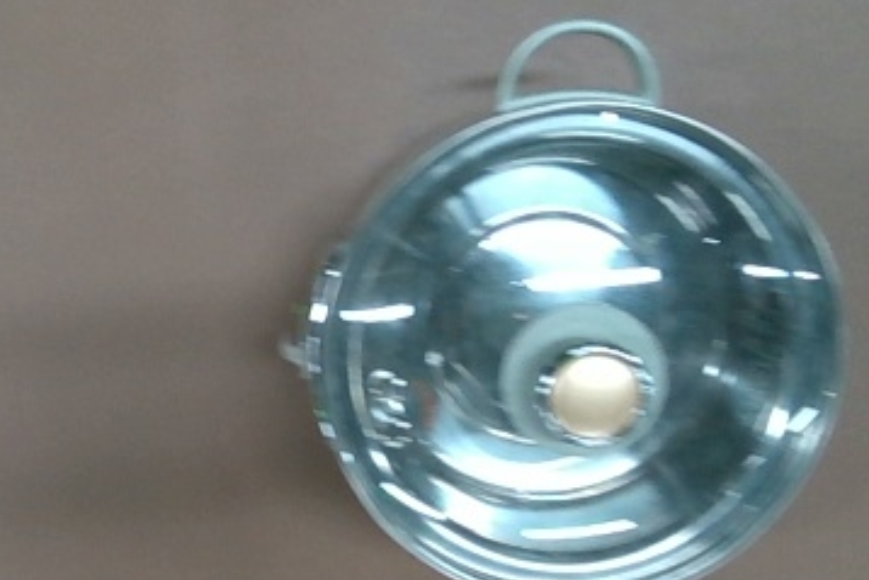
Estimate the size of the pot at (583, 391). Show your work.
Real size: about 25.2 cm
Edges: (392, 537), (764, 165)
Size in the image = sqrt((764 - 392)^2 + (537 - 165)^2) = 526 px
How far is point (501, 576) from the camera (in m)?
0.485
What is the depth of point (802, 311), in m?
0.451
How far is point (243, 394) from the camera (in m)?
0.591
